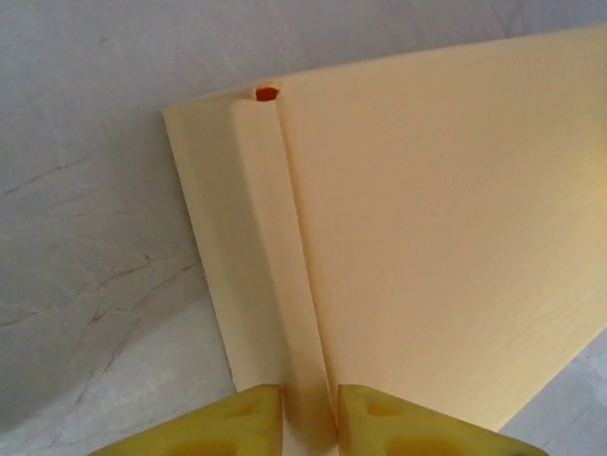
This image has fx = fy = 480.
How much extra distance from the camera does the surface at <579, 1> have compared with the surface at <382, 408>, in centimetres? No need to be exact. roughly 13 centimeters
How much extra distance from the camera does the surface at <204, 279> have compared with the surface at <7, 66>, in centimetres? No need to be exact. roughly 3 centimeters
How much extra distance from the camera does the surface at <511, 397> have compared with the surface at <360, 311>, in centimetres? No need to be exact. roughly 4 centimeters
